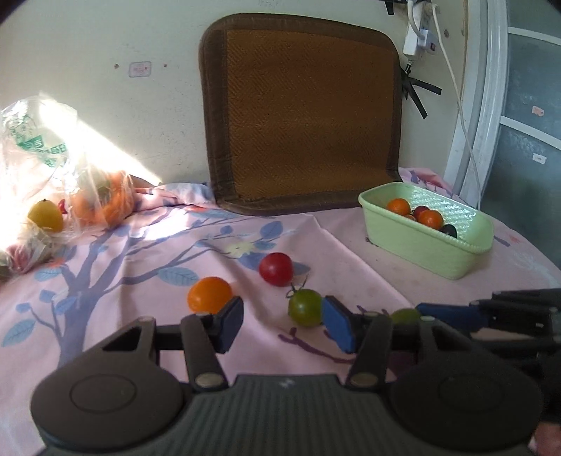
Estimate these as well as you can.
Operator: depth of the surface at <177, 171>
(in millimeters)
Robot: 384mm
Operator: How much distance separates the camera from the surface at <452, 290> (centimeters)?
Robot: 23.6cm
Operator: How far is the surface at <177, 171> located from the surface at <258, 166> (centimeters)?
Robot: 13.4cm
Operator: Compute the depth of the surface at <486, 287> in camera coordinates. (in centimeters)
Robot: 24.3cm
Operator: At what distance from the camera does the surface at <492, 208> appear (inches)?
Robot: 21.3in
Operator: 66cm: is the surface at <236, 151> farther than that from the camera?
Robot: no
